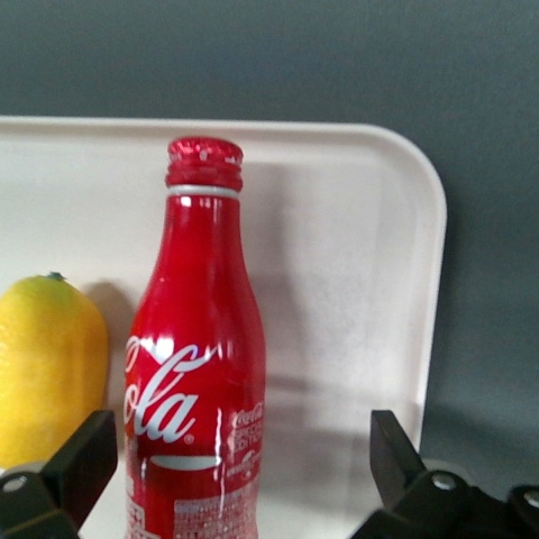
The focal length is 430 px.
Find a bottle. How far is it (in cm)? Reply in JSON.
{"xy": [197, 345], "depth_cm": 13.7}
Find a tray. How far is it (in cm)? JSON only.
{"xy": [9, 199], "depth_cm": 22.0}
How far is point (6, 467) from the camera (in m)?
0.16
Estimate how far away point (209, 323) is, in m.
0.14
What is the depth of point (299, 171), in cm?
18.7
